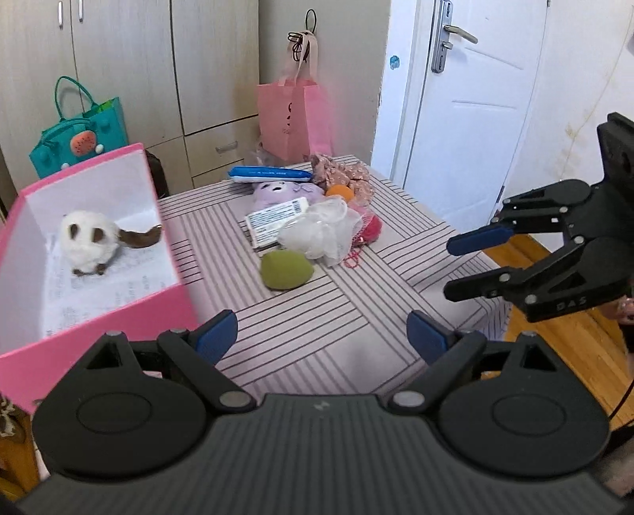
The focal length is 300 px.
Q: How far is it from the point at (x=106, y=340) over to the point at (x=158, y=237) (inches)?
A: They're about 12.1 inches apart.
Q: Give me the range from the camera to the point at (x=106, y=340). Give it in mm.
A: 78 millimeters or so.
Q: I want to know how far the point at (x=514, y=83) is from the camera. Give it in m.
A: It's 0.879 meters away.
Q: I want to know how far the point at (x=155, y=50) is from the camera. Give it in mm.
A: Roughly 729 millimeters.
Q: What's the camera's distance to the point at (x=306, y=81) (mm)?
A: Maybe 820 millimeters.
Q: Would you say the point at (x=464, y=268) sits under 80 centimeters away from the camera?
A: Yes.
